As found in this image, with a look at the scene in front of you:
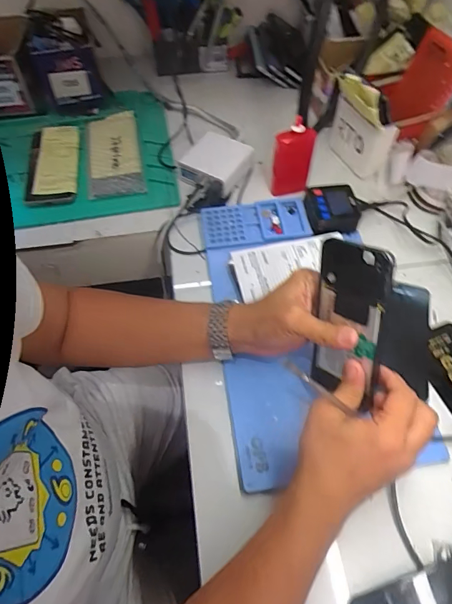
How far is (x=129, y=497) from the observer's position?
57.6 centimetres

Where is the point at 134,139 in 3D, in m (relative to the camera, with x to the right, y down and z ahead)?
(-0.153, -0.271, 0.681)

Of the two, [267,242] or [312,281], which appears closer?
[312,281]

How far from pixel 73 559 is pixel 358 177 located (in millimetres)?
621

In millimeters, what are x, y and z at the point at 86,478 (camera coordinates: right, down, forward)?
(-145, 184, 425)

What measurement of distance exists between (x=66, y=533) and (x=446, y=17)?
833 millimetres

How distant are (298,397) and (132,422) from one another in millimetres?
296

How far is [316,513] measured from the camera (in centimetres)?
32.7

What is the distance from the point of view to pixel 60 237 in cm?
60.1

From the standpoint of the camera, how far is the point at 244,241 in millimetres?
572

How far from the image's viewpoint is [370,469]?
32.4cm

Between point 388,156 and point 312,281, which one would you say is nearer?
point 312,281

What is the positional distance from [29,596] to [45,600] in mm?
18

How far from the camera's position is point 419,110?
58.6cm

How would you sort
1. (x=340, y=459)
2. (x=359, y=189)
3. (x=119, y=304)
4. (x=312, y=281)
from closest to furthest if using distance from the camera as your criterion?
(x=340, y=459) → (x=312, y=281) → (x=119, y=304) → (x=359, y=189)

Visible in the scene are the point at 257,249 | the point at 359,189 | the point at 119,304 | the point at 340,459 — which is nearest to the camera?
the point at 340,459

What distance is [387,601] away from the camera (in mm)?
360

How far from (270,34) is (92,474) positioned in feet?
2.770

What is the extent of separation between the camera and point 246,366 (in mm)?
483

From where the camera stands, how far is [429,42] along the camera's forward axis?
0.589 m

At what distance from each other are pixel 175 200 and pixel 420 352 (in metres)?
0.404

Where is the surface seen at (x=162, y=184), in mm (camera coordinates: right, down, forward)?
(-101, -187, 650)

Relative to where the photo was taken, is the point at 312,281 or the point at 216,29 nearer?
the point at 312,281
